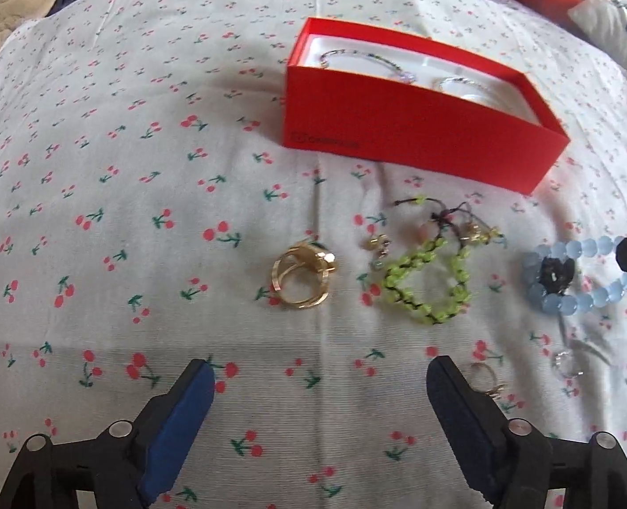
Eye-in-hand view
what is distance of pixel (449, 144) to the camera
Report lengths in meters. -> 0.175 m from the camera.
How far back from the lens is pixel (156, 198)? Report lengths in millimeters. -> The camera is 162 mm from pixel (156, 198).
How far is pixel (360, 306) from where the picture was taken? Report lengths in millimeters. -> Depth: 143 mm.
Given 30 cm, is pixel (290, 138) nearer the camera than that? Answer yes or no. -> yes
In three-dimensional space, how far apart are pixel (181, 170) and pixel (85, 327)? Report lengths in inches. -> It's about 3.9 in.
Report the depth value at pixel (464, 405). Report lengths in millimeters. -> 77 mm from the camera.
